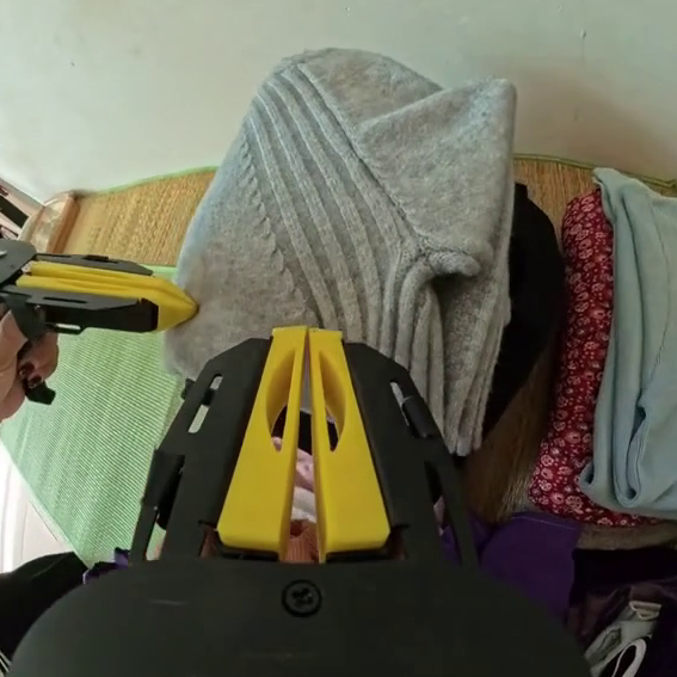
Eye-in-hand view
From the look of it, the surface at (339, 596) is 5 centimeters from the camera.
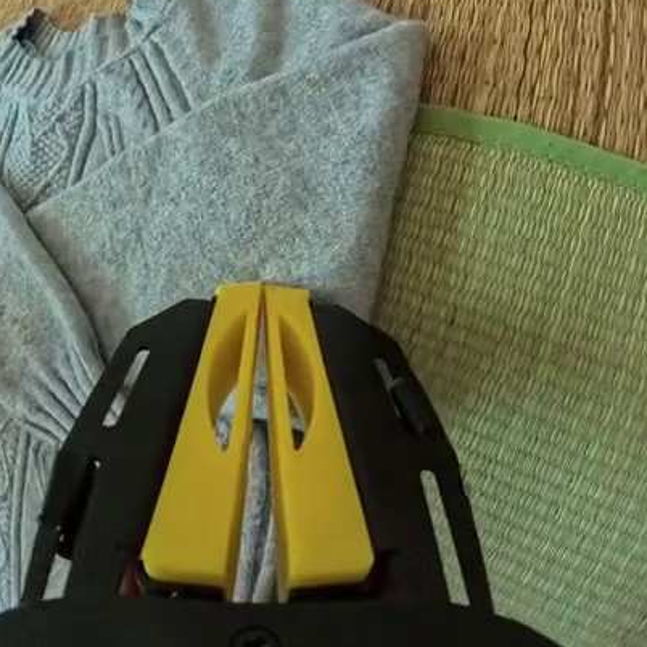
From the look of it, the surface at (567, 10) is 19 centimeters from the camera.
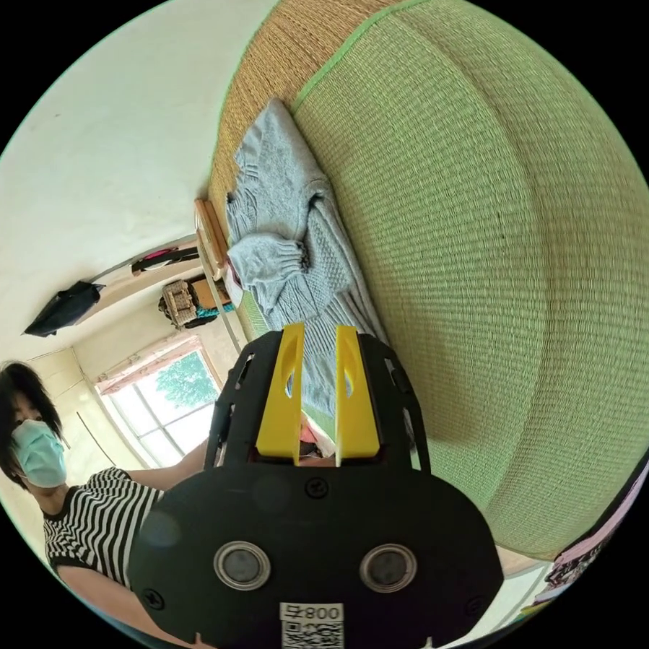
From the look of it, the surface at (189, 232) is 108 centimeters from the camera.
